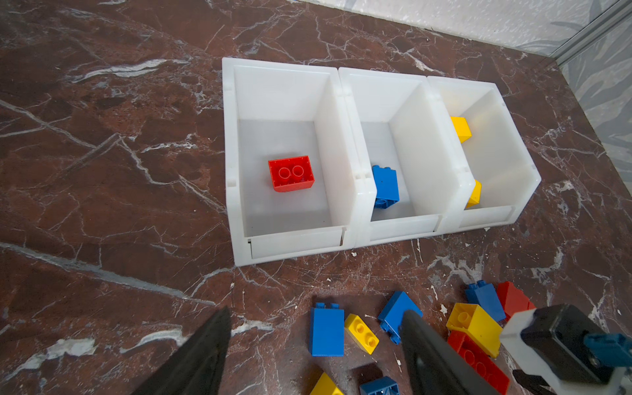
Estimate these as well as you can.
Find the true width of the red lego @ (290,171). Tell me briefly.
About 4.7 cm across.
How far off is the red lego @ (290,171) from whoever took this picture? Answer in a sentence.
It's roughly 25.5 cm from the lens.
